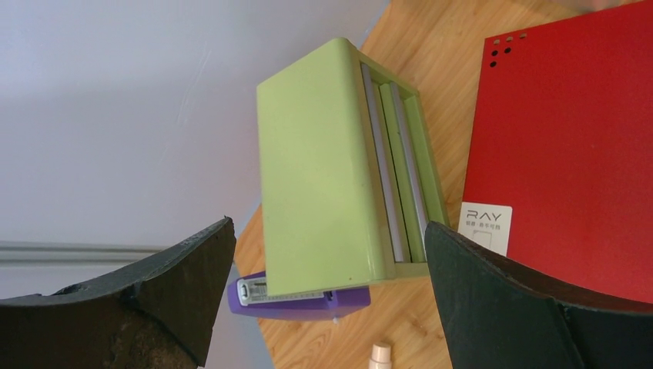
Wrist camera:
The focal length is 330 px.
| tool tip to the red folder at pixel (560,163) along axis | 155 millimetres |
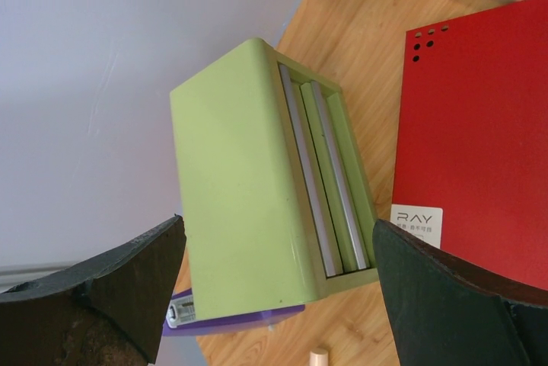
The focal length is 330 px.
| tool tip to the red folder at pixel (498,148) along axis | 155 millimetres |
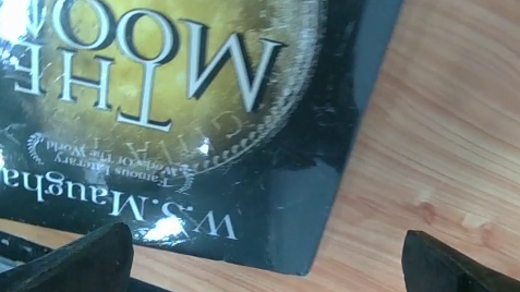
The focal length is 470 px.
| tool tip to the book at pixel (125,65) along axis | 34 millimetres |
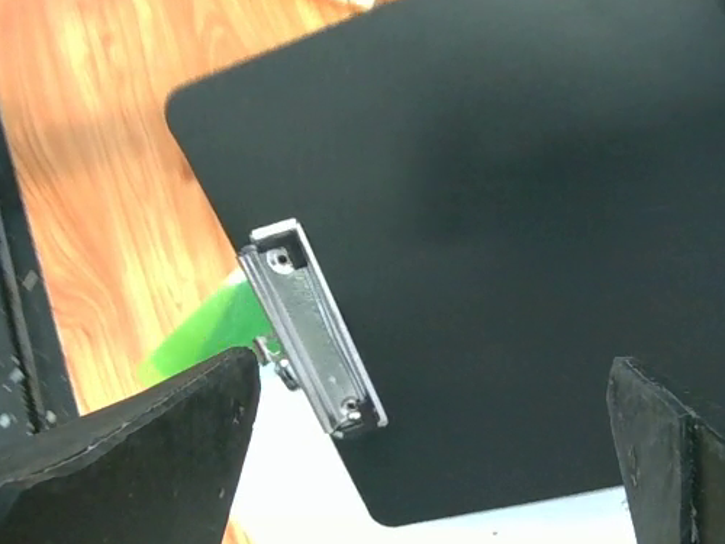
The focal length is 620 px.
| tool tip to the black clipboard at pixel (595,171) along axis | 90 millimetres |
